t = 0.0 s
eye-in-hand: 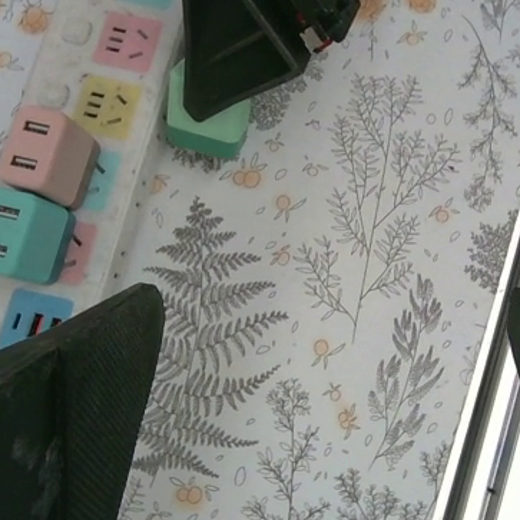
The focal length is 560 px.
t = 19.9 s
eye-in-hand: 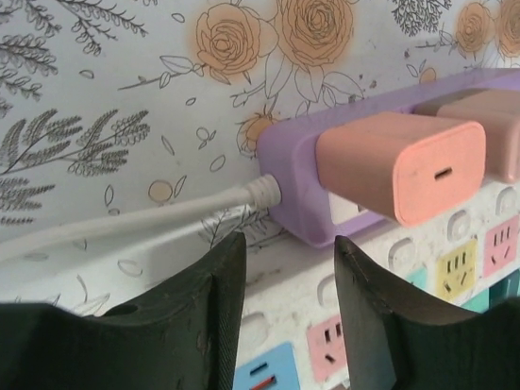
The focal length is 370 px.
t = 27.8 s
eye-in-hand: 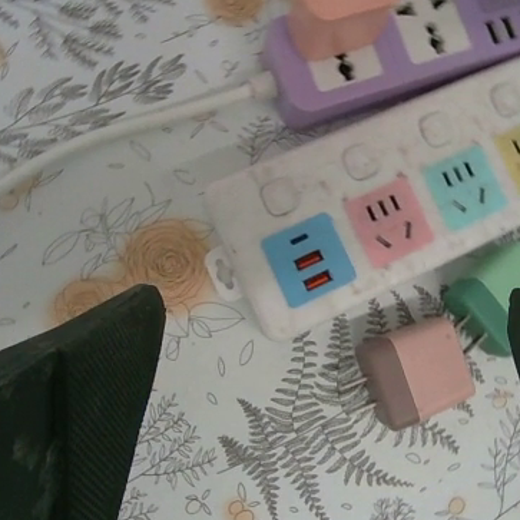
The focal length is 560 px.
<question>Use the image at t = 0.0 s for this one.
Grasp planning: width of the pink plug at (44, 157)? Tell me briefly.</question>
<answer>Width-wise, the pink plug at (44, 157) comes in at 1.7 inches.</answer>
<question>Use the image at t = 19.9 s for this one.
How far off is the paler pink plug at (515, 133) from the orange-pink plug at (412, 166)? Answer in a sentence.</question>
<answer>The estimated distance from the paler pink plug at (515, 133) to the orange-pink plug at (412, 166) is 1.8 inches.</answer>
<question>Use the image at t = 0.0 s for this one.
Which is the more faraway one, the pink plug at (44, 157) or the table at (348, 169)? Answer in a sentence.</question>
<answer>Between the pink plug at (44, 157) and the table at (348, 169), the one lying at greater depth is the table.</answer>
